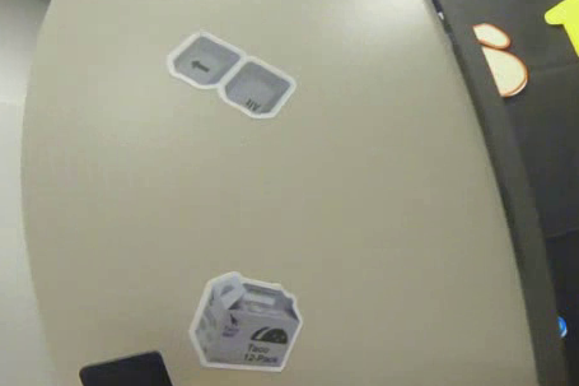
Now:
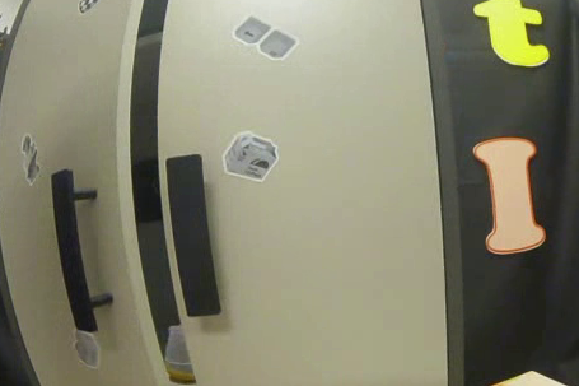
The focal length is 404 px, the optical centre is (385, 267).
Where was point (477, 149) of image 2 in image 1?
out of view
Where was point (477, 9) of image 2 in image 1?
[549, 17]
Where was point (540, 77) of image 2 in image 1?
out of view
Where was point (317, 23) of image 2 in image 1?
[317, 91]
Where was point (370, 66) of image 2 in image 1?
[409, 139]
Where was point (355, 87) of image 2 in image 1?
[393, 175]
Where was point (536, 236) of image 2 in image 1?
out of view
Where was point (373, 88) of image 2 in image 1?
[420, 172]
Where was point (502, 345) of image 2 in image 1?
out of view
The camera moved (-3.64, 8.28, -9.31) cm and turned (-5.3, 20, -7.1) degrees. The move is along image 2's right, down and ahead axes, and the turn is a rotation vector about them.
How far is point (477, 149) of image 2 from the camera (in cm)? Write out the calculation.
Same point in image 1: out of view, so can't triangulate
Depth: about 83.0 cm
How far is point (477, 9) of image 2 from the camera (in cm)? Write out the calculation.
Same point in image 1: (549, 17)
Lens distortion: too large to triangulate
Depth: about 82.0 cm
